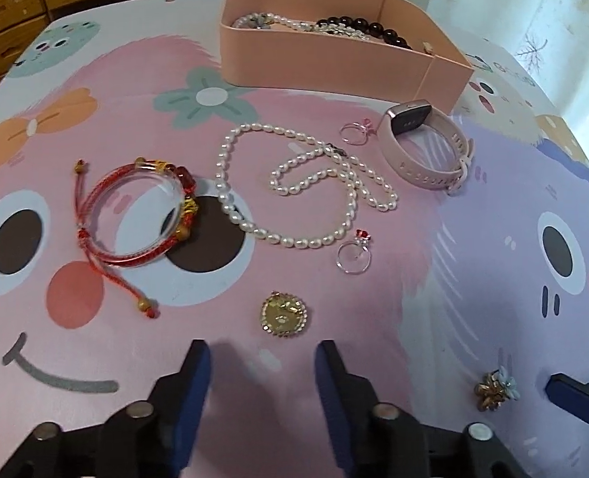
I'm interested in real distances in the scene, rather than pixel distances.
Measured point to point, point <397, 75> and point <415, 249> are twelve centimetres apart.
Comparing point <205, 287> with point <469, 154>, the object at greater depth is point <469, 154>.
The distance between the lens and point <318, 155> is eighteen centimetres.
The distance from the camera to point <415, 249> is sixteen centimetres.
